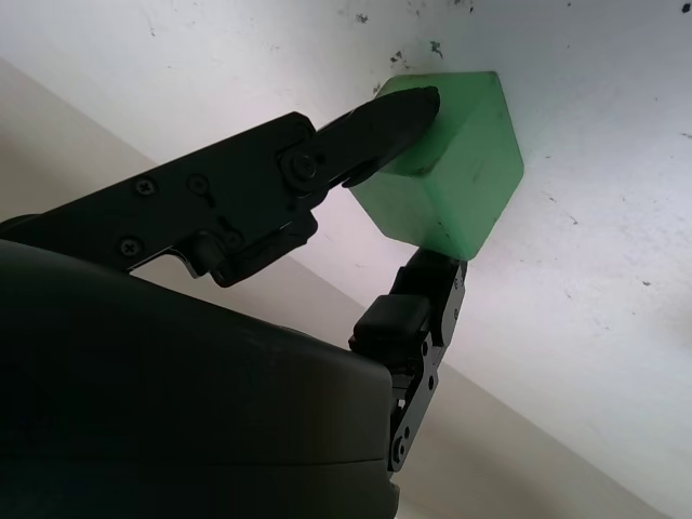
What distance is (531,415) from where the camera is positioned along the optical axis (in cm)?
68.9

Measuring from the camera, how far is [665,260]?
17.9 cm

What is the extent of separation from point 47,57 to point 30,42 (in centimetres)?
1.8

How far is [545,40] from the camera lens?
4.93 inches

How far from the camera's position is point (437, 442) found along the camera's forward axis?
39.30 inches

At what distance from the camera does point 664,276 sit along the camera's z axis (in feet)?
0.620

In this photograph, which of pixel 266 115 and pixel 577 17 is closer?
pixel 577 17

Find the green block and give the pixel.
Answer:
(458, 172)

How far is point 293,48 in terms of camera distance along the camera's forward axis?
0.194m

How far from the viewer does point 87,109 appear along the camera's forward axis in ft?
1.801

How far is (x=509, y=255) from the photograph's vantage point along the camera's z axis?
25.6cm

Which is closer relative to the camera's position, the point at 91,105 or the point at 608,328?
the point at 608,328

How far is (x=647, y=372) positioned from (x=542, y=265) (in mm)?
127

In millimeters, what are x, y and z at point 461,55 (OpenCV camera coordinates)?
(37, -71, 147)

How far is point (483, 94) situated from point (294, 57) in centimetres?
10.3

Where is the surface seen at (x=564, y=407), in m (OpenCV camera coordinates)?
(0.252, 0.176, 0.508)

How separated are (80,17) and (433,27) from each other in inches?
11.16

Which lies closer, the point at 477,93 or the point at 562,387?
the point at 477,93
